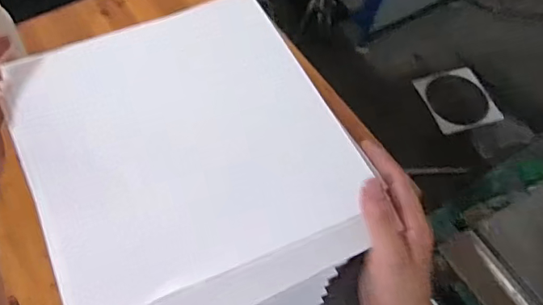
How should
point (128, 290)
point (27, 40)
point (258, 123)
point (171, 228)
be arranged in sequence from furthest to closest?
1. point (27, 40)
2. point (258, 123)
3. point (171, 228)
4. point (128, 290)

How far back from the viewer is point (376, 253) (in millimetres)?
387

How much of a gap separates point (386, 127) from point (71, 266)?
175.8 cm

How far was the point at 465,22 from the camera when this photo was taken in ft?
7.052

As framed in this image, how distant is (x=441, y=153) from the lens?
1.877 meters

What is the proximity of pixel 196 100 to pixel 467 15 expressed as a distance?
6.430ft

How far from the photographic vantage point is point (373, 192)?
0.387m

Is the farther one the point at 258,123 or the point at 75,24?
the point at 75,24

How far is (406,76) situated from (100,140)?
1671mm

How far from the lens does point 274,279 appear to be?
0.396 meters

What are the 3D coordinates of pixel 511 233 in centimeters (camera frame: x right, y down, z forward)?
(34.0, 11.7, 73.5)

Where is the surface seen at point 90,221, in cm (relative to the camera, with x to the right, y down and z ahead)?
(-14.9, 5.7, 38.0)

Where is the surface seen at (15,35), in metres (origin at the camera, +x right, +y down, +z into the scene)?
(-0.490, -0.224, 0.876)

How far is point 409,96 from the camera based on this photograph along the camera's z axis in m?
1.934

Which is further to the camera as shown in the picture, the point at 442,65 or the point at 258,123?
the point at 442,65

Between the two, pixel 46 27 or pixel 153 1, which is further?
pixel 153 1

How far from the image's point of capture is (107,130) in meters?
0.422

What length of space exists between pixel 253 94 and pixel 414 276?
21.3 centimetres

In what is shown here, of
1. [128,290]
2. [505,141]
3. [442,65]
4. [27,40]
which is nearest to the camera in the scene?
[128,290]

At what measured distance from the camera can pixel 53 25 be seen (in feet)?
3.270

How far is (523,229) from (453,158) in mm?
1147

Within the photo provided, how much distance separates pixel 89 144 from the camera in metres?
0.408

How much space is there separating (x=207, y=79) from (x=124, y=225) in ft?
0.542
